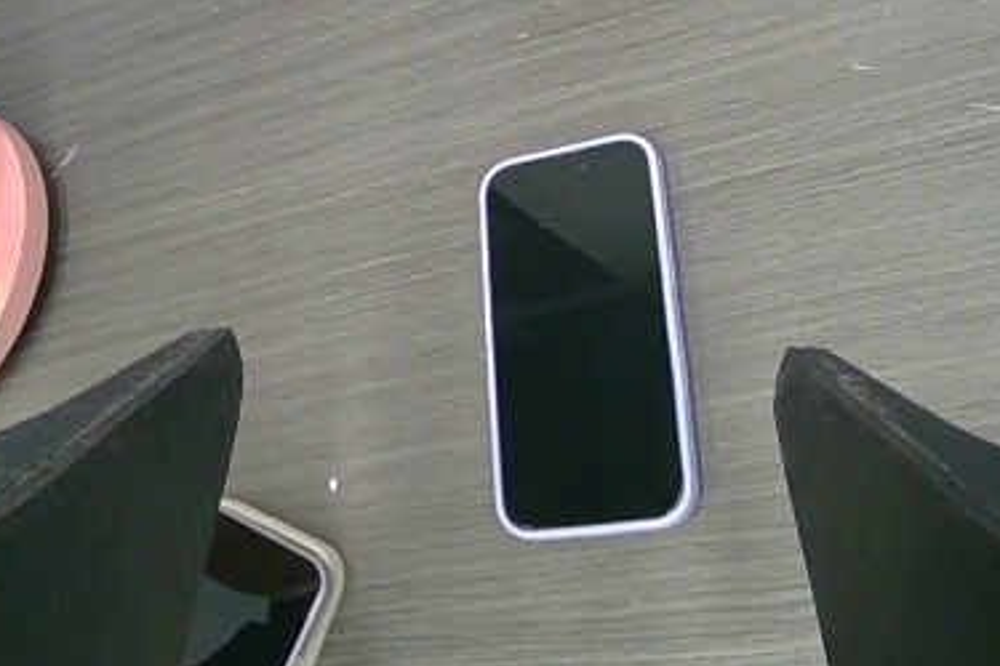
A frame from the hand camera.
The white phone case at (657, 169): left or right of the hand? Measured against the claw, the white phone case at (657, 169) lies right.
